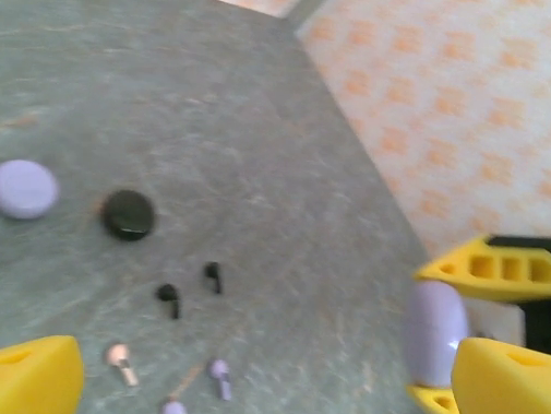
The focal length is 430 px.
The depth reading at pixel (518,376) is 75 millimeters.
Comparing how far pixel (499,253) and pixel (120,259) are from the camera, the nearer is pixel (499,253).
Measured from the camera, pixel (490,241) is 204 millimeters away.
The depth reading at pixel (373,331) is 559 millimeters.
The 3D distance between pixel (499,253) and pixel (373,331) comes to 384 millimeters.
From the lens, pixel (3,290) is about 298 millimeters away.
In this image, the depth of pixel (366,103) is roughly 858 millimeters.
